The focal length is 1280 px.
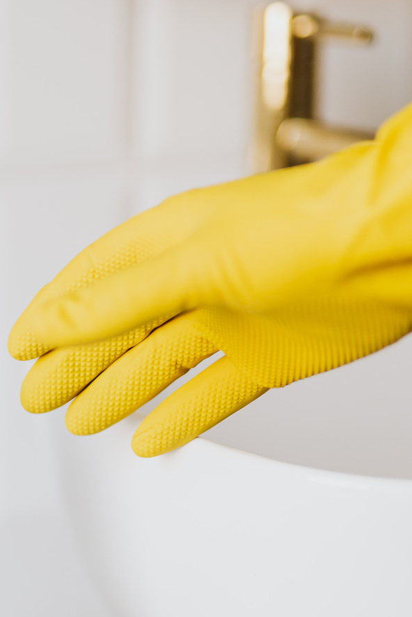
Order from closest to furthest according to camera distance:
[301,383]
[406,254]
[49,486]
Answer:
[406,254] < [301,383] < [49,486]

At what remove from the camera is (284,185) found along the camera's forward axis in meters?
0.51

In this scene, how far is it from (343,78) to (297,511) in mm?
500

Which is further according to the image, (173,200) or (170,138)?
(170,138)

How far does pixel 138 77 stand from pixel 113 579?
1.26 ft

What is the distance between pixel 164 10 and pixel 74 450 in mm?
372

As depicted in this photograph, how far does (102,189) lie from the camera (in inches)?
33.3

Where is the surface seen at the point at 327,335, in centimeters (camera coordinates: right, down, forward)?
(5, 1, 53)

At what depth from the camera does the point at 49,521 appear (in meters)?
0.83

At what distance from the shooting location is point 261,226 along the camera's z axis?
1.62 feet

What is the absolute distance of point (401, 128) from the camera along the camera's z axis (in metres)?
0.51

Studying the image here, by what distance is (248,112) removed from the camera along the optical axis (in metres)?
0.88

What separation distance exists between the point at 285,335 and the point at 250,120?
37 centimetres

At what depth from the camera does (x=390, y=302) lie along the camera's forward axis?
1.67 feet

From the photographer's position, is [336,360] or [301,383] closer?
[336,360]

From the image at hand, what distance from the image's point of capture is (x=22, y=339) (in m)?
0.53

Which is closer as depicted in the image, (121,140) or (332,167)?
(332,167)

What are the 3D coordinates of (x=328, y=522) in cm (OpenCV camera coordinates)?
(5, 8, 48)

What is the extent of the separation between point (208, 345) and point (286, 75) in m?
0.34

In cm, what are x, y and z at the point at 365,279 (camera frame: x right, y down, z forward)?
(6, -1, 50)

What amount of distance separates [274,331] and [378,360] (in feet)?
0.72

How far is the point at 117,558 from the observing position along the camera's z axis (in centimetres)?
57

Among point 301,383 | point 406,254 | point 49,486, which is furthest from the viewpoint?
point 49,486
